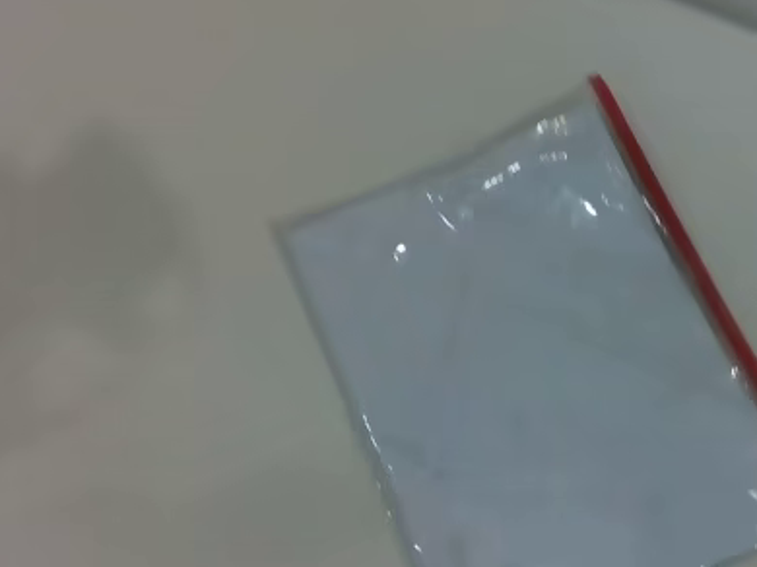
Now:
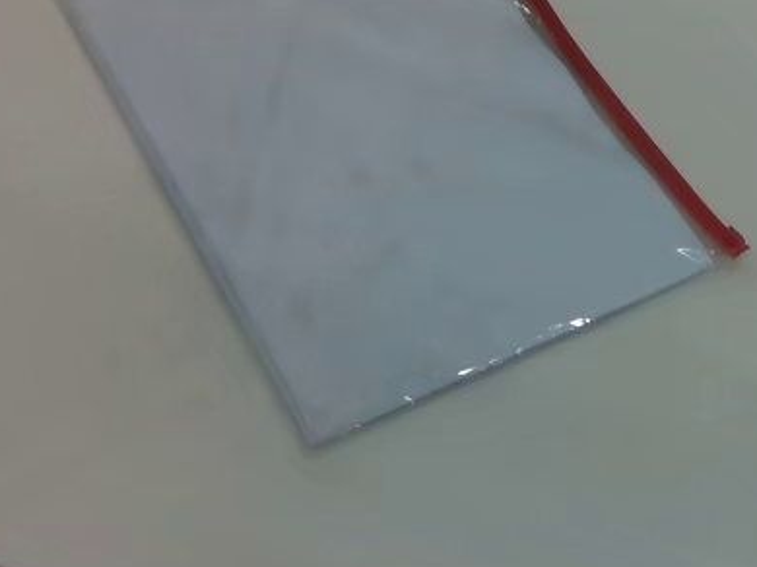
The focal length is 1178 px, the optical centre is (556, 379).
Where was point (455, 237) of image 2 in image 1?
[591, 483]
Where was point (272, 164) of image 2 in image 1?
[444, 405]
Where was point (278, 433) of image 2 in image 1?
out of view
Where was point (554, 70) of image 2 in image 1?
[690, 315]
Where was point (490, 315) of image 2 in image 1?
[616, 561]
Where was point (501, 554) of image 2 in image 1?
out of view
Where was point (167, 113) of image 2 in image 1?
[361, 354]
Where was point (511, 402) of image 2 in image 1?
out of view
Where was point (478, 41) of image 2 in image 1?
[625, 284]
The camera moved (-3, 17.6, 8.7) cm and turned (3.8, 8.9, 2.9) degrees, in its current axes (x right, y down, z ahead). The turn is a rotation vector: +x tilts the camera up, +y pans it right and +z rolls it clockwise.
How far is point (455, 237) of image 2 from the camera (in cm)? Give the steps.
Same point in image 1: (591, 483)
Lens distortion: small
With the camera's turn undone = (591, 483) rotated by (-3.8, -8.9, -2.9) degrees = (414, 566)
Parallax in y = 566 - 237 = 329 px
Pixels from centre = 566 - 379 = 187 px
Depth = (focal length * move down - pixels from centre * move ahead) / parallax = (1178 * 17.6 - 187 * 8.7) / 329 = (20732.8 - 1626.9) / 329 = 19105.9 / 329 = 58.1 cm
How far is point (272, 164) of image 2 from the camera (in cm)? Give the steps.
Same point in image 1: (444, 405)
Lens distortion: small
With the camera's turn undone = (444, 405) rotated by (-3.8, -8.9, -2.9) degrees = (258, 496)
Parallax in y = 496 - 164 = 332 px
Pixels from centre = 496 - 379 = 117 px
Depth = (focal length * move down - pixels from centre * move ahead) / parallax = (1178 * 17.6 - 117 * 8.7) / 332 = (20732.8 - 1017.9) / 332 = 19714.9 / 332 = 59.4 cm
